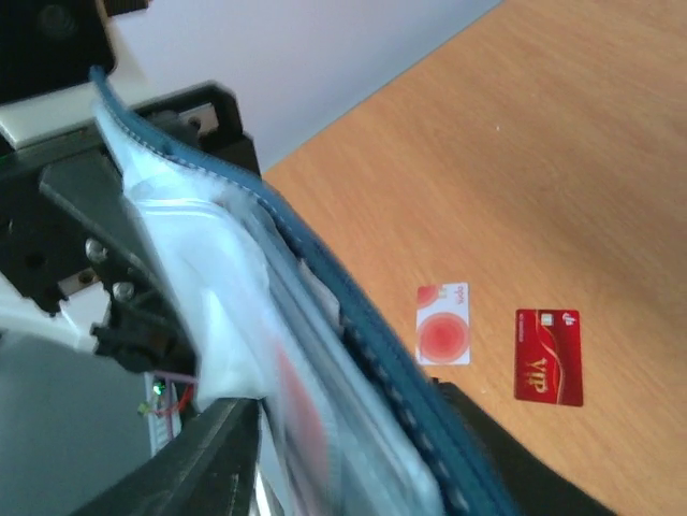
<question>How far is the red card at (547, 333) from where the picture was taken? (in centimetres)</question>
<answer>38.1 centimetres</answer>
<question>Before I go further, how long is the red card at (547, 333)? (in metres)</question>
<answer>0.083 metres</answer>
